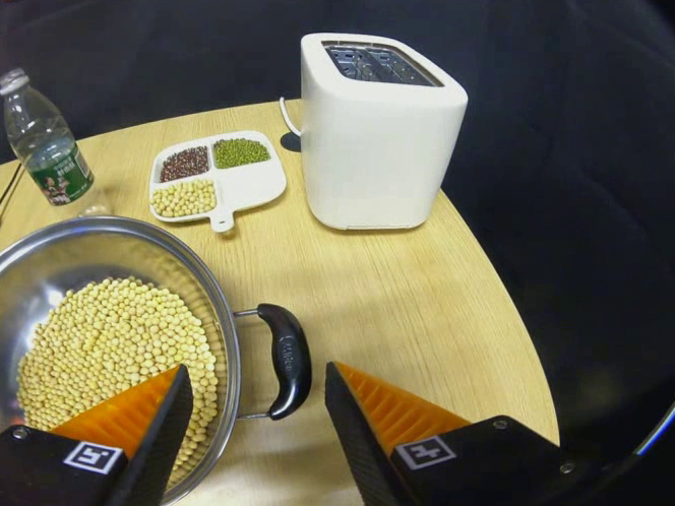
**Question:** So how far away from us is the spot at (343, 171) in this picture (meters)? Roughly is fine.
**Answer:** 0.25

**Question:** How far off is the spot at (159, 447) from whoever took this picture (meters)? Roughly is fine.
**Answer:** 0.08

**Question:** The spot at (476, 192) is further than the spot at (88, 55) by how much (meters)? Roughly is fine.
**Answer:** 0.41

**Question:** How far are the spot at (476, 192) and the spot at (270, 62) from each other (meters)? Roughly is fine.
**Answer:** 0.57

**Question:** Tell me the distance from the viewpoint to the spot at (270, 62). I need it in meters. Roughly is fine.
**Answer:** 0.48

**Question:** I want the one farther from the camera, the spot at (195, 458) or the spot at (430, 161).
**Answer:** spot at (430, 161)

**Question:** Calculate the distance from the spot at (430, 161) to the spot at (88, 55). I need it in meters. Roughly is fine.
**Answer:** 0.57

